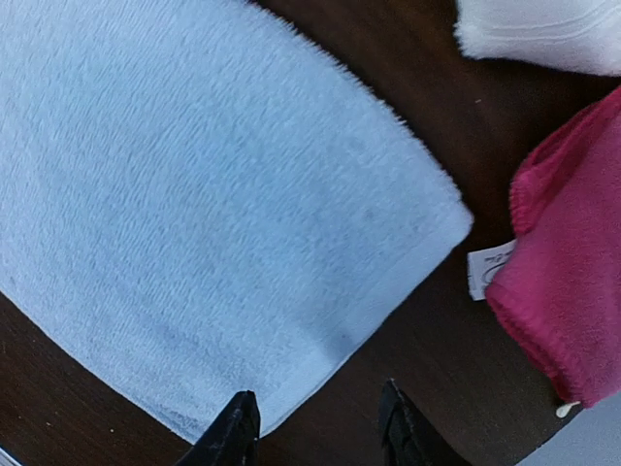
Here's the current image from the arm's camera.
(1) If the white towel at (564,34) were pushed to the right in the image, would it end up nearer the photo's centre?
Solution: no
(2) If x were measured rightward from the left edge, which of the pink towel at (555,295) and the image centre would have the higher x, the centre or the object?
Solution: the object
